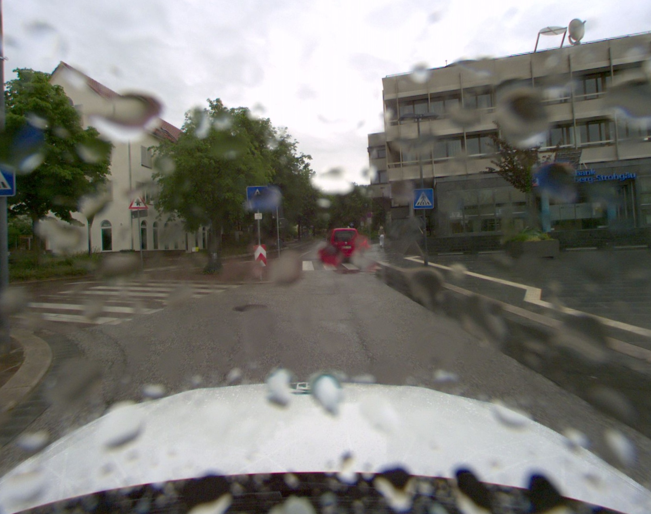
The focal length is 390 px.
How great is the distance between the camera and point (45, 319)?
7826 mm

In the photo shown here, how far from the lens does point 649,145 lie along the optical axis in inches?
1120

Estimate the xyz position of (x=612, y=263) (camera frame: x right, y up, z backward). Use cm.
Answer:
(937, -18, -1356)

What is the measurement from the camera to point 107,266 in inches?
756

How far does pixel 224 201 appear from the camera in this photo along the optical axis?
16357 mm

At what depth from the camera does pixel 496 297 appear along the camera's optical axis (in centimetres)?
909

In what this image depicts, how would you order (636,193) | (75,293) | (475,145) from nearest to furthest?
(75,293)
(636,193)
(475,145)

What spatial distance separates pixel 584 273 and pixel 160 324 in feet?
37.8

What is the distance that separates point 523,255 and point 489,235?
557 centimetres

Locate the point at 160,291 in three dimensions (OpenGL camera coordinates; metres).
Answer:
(-4.96, -1.02, -11.48)

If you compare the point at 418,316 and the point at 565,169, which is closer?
the point at 418,316

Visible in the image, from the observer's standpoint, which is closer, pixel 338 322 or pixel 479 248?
pixel 338 322

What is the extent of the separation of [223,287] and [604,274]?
35.8 ft

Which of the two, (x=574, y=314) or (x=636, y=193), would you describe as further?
(x=636, y=193)

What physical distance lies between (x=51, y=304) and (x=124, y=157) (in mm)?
22574

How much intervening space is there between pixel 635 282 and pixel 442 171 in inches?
910

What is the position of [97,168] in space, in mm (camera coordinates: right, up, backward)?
(-11100, 4228, -18042)

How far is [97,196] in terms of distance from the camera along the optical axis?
1824 centimetres

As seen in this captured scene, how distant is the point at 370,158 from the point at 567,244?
36377 mm

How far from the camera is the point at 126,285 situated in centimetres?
1327

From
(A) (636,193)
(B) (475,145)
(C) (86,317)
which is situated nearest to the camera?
(C) (86,317)

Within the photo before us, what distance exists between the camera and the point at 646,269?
39.2 feet

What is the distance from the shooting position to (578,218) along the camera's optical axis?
27.1m
